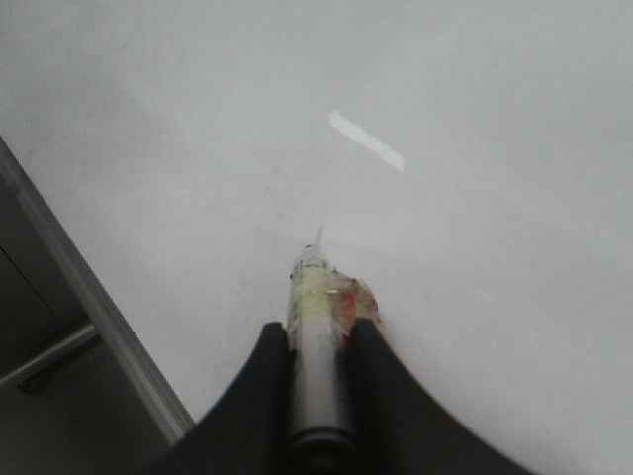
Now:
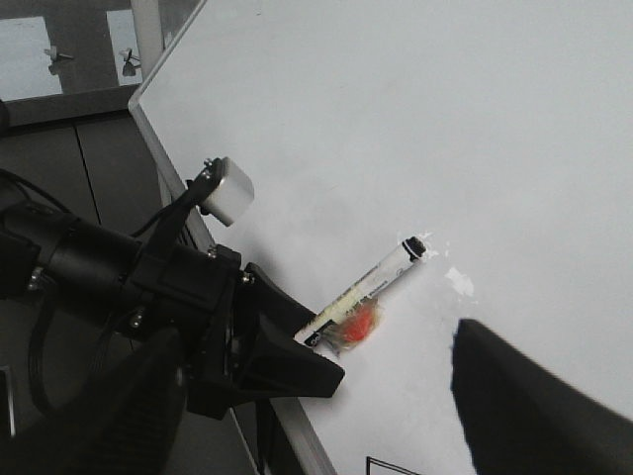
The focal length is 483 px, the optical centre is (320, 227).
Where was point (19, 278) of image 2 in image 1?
moved
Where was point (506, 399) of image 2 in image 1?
on the gripper
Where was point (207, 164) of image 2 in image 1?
moved
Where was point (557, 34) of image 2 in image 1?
out of view
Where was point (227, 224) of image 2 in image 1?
moved
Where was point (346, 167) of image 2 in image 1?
[134, 17]
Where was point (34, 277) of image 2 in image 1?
moved
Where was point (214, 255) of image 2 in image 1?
moved
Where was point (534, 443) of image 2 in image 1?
on the gripper
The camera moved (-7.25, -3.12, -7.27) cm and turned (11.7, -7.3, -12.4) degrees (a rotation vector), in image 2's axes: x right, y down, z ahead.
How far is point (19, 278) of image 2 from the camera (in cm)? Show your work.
In image 1: it moved, so can't triangulate
Estimated depth ≈ 24.5 cm
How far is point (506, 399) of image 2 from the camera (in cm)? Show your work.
In image 1: it moves with the camera, so can't triangulate
Estimated depth ≈ 8.8 cm
